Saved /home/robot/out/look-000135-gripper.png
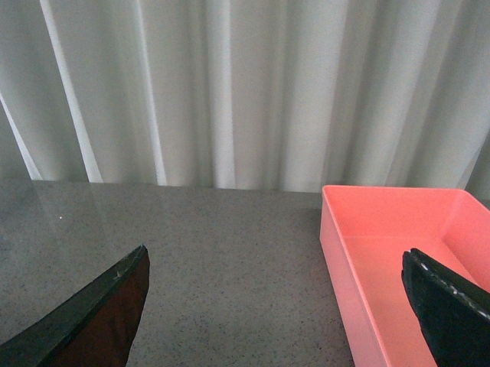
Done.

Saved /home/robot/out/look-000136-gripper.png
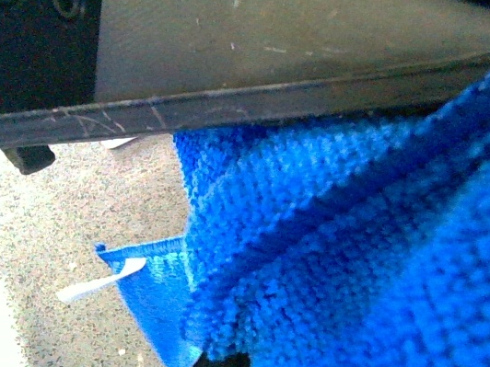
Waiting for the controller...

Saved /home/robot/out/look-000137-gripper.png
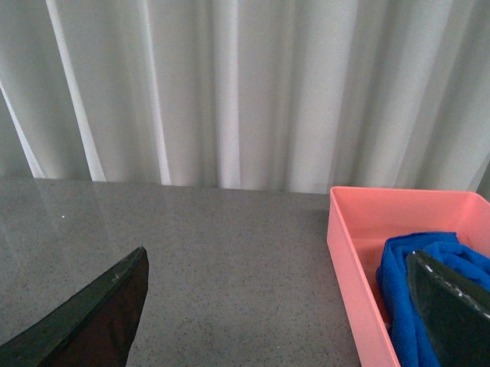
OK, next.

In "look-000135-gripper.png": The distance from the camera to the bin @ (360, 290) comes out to 30.9 centimeters.
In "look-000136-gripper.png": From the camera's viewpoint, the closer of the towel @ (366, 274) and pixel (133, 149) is the towel @ (366, 274).
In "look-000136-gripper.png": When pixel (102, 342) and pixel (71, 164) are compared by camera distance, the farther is pixel (71, 164).
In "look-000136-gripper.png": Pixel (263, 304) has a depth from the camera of 6.4 centimeters.
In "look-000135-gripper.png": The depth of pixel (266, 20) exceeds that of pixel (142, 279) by 44.3 centimeters.
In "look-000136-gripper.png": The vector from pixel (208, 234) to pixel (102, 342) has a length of 30.0 centimeters.
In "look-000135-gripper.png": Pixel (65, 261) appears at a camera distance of 49.9 centimeters.
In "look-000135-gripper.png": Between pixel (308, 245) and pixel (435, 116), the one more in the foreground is pixel (308, 245).
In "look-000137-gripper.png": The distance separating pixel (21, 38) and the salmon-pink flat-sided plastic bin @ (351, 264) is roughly 70.9 centimeters.
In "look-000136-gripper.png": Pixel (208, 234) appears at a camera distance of 6.9 centimeters.
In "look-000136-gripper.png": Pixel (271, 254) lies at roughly 6.4 centimeters from the camera.
